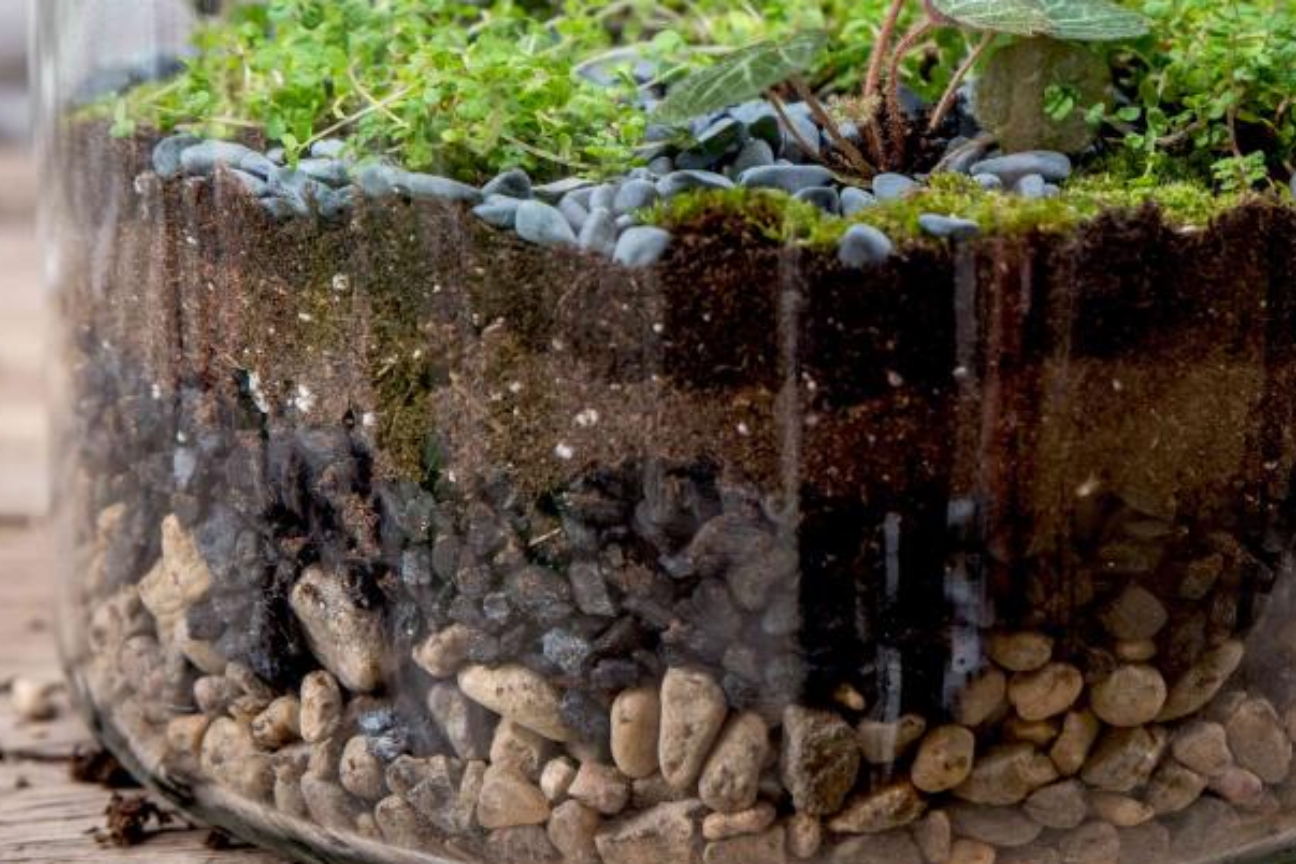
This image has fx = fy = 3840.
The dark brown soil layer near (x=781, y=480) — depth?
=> ~43 centimeters
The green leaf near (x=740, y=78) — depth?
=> ~44 centimeters
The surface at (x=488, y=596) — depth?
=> ~44 centimeters
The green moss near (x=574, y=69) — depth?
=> ~46 centimeters
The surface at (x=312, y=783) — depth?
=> ~46 centimeters
